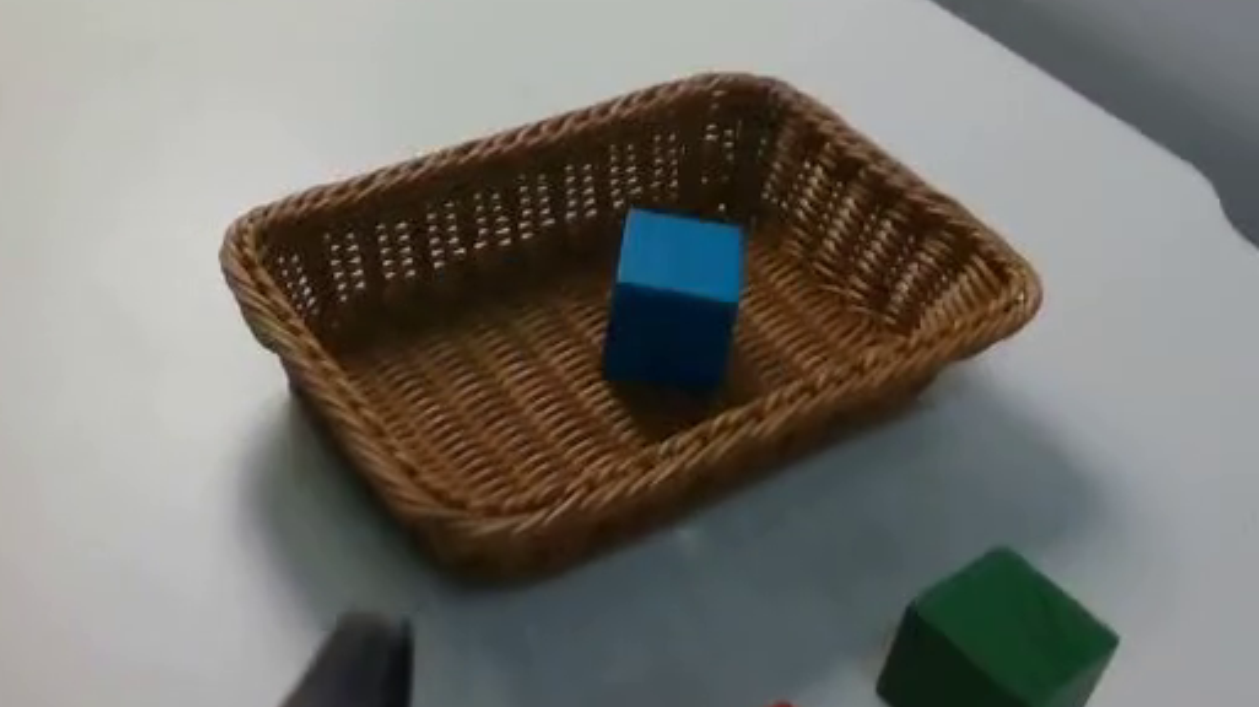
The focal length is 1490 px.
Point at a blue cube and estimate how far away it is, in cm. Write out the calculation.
Location: (678, 276)
Edge pixels: (661, 383), (688, 218)
Apparent span = sqrt((688 - 661)**2 + (383 - 218)**2) = 167 px
Actual span ~ 6.8 cm
Distance = focal length * actual span / apparent span = 1490 * 6.8 / 167 = 60.7 cm
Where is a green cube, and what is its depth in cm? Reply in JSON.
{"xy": [995, 664], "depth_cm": 47.5}
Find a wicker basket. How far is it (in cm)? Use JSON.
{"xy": [428, 295], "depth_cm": 64.4}
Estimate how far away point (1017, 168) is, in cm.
78.2
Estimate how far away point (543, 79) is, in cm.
80.8
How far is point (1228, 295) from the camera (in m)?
0.71
